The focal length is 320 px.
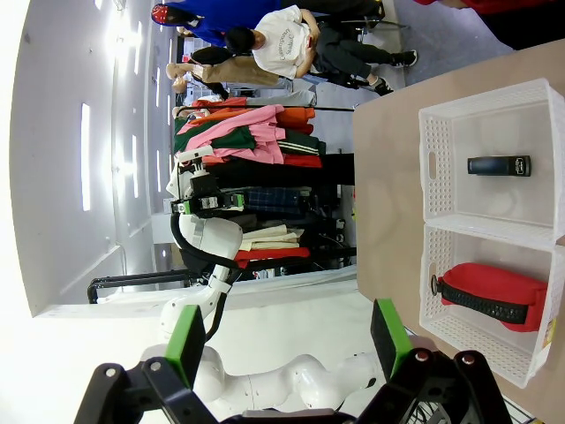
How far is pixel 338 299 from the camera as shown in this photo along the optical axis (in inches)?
77.68

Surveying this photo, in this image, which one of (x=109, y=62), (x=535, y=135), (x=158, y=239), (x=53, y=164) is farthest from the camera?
(x=158, y=239)

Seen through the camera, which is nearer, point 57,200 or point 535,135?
point 535,135

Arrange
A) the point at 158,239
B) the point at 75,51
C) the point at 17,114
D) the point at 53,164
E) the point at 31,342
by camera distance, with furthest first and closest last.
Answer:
1. the point at 158,239
2. the point at 75,51
3. the point at 53,164
4. the point at 17,114
5. the point at 31,342

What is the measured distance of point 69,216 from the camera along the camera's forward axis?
2.570 metres

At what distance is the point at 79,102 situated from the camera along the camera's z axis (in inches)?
107.67

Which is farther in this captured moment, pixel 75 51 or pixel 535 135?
pixel 75 51

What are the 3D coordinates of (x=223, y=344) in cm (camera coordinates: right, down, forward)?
(-33.5, 71.3, 168.7)

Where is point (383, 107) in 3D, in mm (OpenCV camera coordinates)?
(262, -287, 780)

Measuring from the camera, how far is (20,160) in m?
1.844

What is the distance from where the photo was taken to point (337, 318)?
1.975m

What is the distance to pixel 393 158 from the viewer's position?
772 mm

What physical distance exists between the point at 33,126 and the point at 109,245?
1.837 meters

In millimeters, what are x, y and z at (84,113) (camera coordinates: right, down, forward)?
(-2147, -1116, 2867)

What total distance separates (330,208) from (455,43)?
2280mm

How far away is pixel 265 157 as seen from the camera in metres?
1.816

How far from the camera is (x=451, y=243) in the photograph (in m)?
0.577

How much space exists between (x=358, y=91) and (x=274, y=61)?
879mm

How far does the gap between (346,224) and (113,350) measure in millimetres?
2445

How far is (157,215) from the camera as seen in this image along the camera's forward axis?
17.120ft

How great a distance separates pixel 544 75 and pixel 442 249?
37.8 cm

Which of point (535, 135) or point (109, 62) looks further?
point (109, 62)

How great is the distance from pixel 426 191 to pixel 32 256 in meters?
2.649
